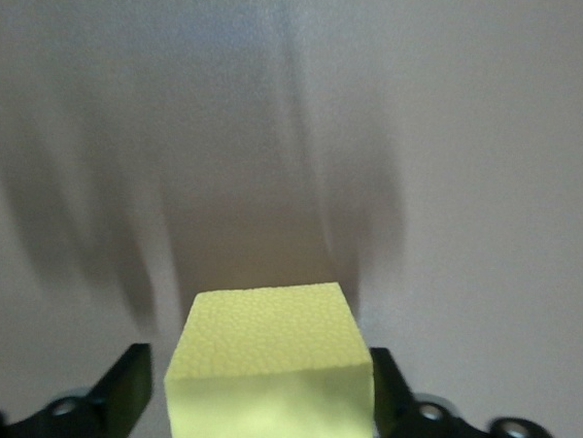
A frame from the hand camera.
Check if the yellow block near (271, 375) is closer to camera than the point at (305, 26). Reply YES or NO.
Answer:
YES
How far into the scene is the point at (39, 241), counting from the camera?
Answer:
0.157 m
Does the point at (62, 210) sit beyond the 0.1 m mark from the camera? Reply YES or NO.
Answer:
YES
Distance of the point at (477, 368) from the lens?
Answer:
0.185 m
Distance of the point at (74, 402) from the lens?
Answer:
0.108 m
